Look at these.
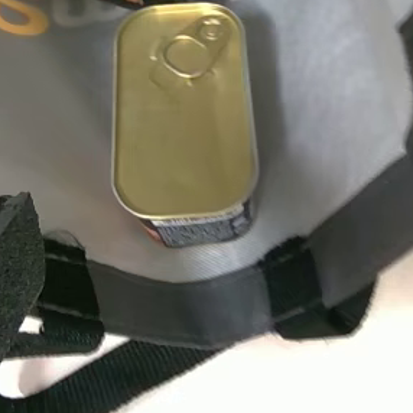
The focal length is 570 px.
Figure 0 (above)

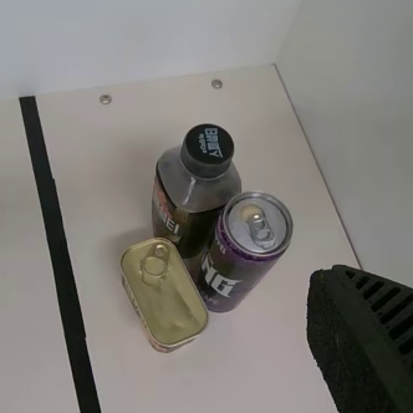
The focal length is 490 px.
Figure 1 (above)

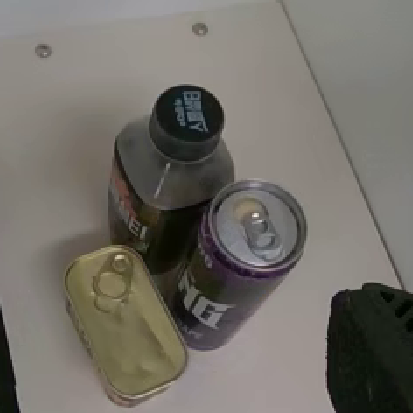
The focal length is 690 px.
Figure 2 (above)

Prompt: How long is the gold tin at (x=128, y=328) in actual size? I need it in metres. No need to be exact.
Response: 0.10

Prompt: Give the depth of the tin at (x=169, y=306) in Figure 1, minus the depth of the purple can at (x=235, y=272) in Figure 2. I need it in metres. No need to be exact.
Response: 0.08

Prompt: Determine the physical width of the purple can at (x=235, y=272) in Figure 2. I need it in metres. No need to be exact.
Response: 0.05

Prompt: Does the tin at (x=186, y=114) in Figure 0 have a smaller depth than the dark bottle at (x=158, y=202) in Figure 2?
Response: Yes

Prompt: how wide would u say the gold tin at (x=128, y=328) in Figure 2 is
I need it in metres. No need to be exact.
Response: 0.06

